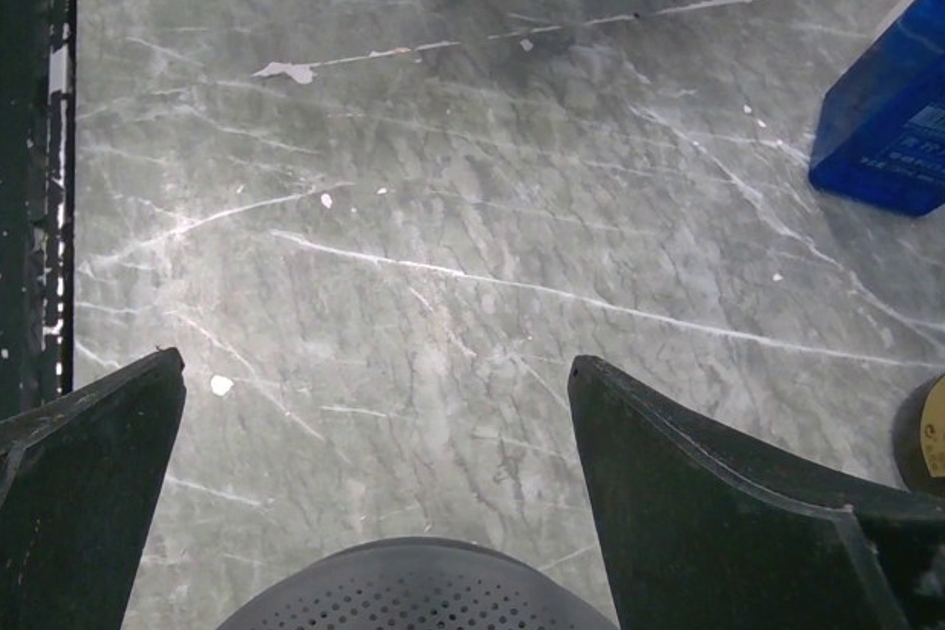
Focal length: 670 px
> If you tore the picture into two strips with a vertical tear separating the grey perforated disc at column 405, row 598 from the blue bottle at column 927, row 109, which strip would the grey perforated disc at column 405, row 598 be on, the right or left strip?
Left
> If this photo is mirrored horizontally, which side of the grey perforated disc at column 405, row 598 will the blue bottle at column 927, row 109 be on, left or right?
Left
